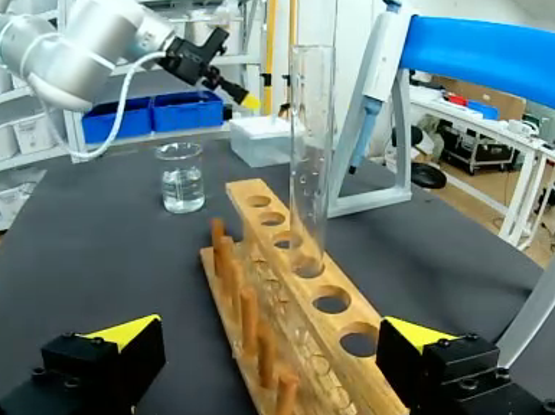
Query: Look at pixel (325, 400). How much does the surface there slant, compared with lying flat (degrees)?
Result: 3°
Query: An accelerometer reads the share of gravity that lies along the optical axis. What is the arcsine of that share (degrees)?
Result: 29°
